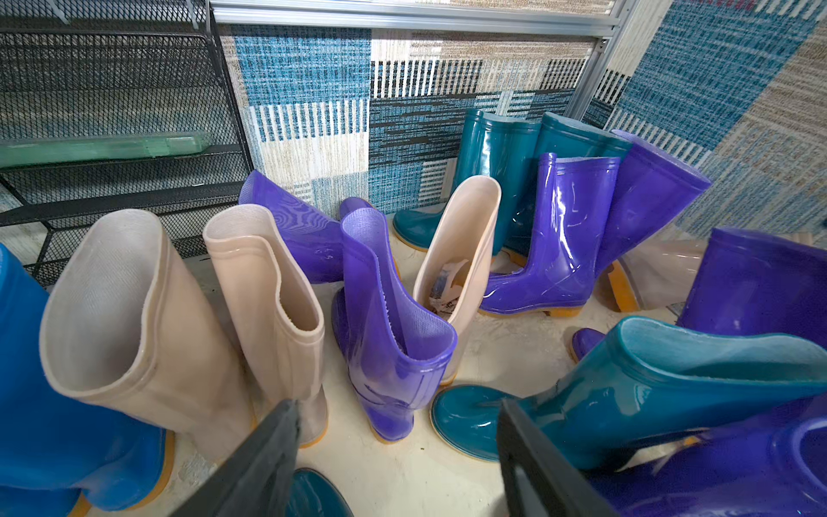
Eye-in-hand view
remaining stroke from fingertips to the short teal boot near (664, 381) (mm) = 77
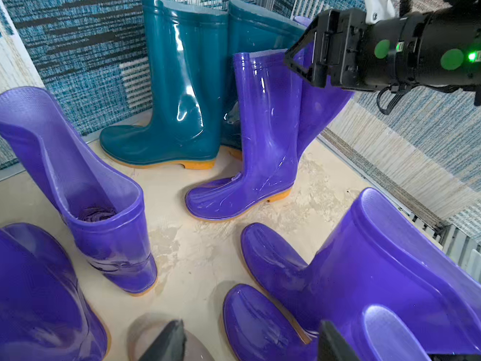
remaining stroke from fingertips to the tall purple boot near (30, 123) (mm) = 142
